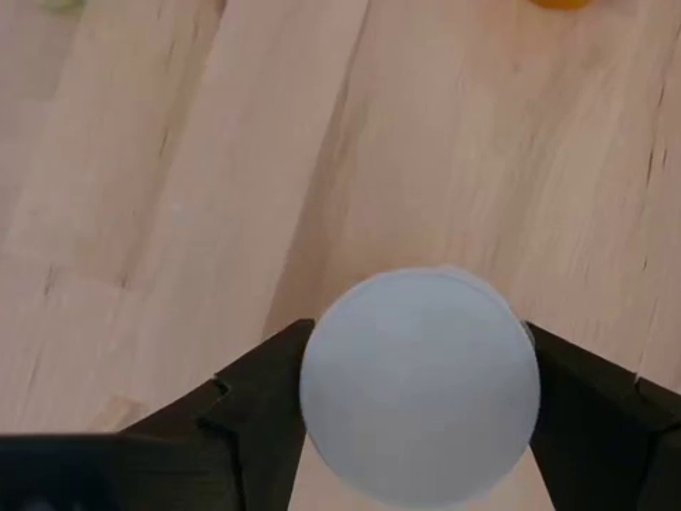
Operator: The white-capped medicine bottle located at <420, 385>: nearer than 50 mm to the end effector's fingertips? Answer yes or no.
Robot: Yes.
